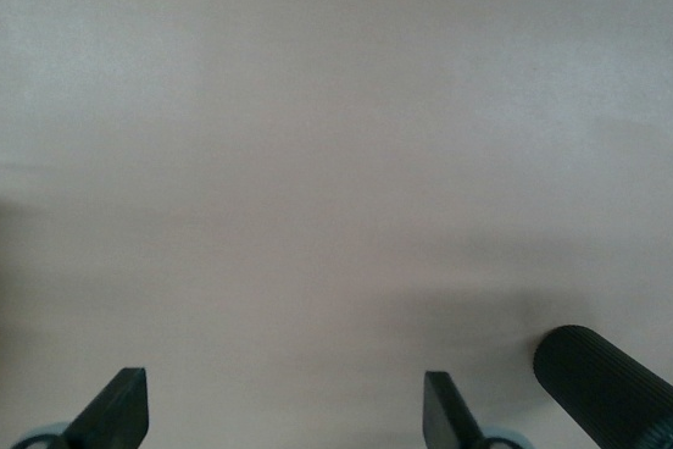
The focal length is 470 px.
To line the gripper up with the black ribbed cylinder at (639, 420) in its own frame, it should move 30 centimetres to the right and 16 centimetres down.
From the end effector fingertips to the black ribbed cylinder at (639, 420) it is 41 centimetres.
